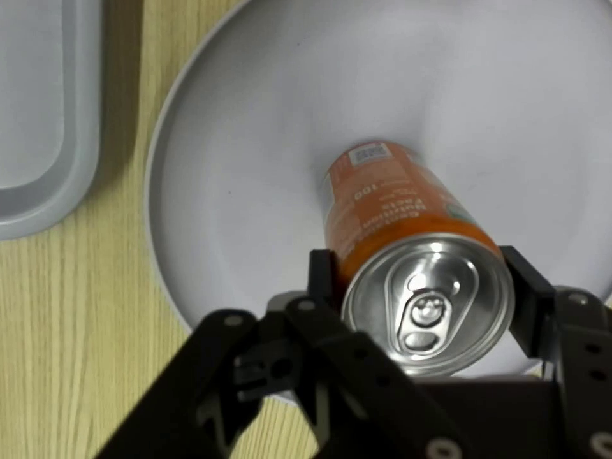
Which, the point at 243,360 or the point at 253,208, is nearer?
the point at 243,360

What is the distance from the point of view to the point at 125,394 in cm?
29.4

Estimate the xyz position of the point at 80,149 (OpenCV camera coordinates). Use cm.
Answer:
(-9.8, -3.5, 20.8)

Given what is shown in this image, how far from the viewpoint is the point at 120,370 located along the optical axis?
28.6 cm

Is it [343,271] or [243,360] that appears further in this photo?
[343,271]

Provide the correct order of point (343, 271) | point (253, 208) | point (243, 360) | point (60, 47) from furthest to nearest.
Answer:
point (253, 208), point (60, 47), point (343, 271), point (243, 360)

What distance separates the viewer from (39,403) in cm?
29.2

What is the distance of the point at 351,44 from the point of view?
0.682ft

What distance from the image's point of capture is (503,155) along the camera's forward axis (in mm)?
234

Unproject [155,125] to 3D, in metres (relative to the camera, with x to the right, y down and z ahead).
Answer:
(-0.065, -0.045, 0.205)

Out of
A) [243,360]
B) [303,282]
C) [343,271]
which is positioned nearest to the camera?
[243,360]

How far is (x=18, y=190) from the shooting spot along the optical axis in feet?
0.75

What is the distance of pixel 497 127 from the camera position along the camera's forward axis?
228mm

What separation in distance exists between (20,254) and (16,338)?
0.182 ft

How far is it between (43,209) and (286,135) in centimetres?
11.6

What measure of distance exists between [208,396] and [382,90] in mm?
167

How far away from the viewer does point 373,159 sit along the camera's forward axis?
0.654ft

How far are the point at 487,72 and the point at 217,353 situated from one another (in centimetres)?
18.4

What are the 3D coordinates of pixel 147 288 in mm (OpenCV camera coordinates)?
(-87, 32, 261)

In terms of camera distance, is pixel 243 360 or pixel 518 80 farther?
pixel 518 80

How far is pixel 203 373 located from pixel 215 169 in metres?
0.14

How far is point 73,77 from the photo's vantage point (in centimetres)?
20.2

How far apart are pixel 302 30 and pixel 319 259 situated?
107mm
